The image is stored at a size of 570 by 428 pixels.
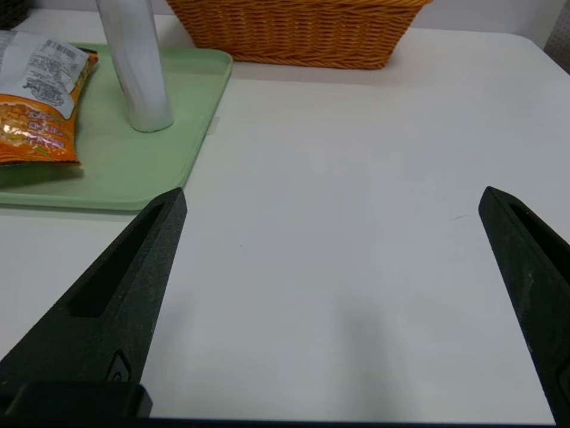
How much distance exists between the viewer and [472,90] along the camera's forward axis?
16.26 inches

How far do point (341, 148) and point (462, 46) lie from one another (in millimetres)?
314

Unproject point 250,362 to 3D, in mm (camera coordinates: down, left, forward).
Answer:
(74, 17, 191)

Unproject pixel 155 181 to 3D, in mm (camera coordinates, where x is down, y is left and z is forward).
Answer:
(-24, 96, 289)

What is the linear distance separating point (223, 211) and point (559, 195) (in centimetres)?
25.5

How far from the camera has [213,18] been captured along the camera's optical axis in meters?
0.409

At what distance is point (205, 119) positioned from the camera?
1.157 feet

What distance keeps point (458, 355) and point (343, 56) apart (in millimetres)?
347

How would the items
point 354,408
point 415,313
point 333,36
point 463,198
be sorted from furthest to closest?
point 333,36 → point 463,198 → point 415,313 → point 354,408

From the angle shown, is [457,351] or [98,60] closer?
[457,351]

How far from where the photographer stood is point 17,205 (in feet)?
0.890

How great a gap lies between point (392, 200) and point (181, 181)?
15.4 centimetres

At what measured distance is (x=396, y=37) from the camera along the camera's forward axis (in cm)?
40.7

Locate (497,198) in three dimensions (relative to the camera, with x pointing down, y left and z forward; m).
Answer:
(-0.004, -0.059, 0.105)

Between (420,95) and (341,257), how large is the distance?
0.815 feet

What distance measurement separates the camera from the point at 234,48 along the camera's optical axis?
0.440 m

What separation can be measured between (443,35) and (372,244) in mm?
434

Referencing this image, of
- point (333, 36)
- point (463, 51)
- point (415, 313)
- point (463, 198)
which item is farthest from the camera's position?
point (463, 51)

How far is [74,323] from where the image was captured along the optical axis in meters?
0.071

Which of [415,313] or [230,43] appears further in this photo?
[230,43]

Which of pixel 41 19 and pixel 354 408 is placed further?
pixel 41 19

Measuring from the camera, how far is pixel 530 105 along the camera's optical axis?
39.3 cm

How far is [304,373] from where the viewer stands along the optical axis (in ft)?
0.614
